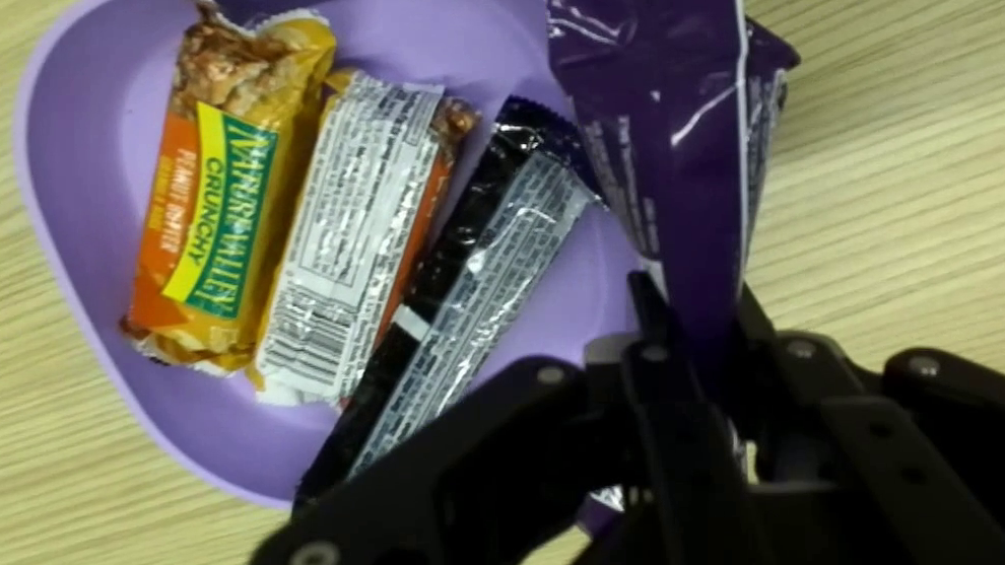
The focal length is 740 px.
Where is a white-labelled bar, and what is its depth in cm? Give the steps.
Position in the image: (352, 233)
Edge pixels: (312, 402), (405, 83)
Span in pixels = sqrt((405 - 312)^2 + (402 - 83)^2) = 332 px
True span ≈ 10.9 cm
Depth = focal length * true span / span in pixels = 740 * 10.9 / 332 = 24.3 cm
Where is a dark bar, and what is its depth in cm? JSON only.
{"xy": [478, 289], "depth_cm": 23.3}
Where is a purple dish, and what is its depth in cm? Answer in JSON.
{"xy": [412, 17], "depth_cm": 23.2}
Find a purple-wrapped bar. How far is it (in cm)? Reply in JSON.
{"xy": [662, 108], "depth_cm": 12.5}
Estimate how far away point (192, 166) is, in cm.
22.1
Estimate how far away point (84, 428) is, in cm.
29.6
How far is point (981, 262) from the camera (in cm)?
24.9
